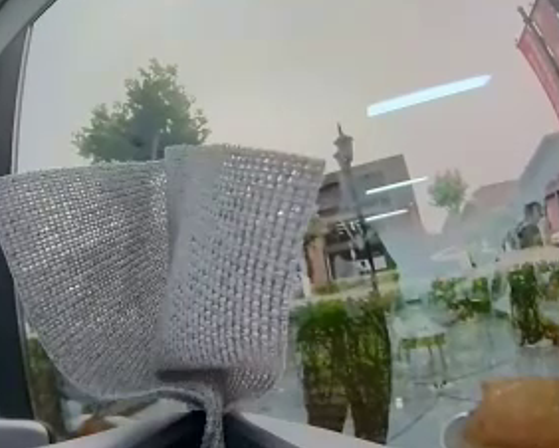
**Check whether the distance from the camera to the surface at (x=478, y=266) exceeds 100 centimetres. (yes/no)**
no

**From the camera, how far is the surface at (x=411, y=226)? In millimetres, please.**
524 millimetres

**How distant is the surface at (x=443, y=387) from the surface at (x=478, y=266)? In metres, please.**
0.213 metres

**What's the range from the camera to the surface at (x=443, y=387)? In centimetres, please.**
45.2 centimetres

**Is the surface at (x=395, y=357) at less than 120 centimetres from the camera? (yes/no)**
yes

